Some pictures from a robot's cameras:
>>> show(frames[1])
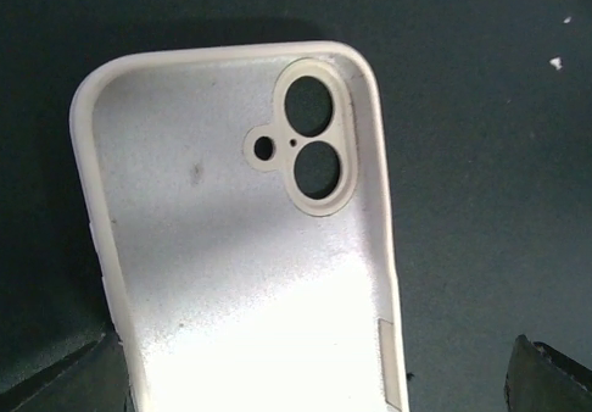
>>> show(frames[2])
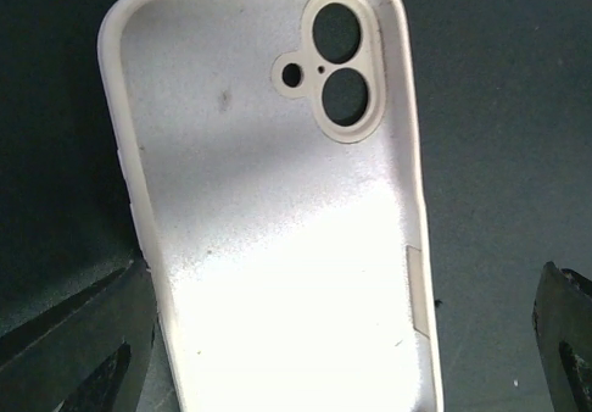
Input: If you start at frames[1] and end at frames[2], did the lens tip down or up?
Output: down
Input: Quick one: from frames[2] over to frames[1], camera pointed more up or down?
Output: up
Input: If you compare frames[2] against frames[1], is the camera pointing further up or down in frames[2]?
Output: down
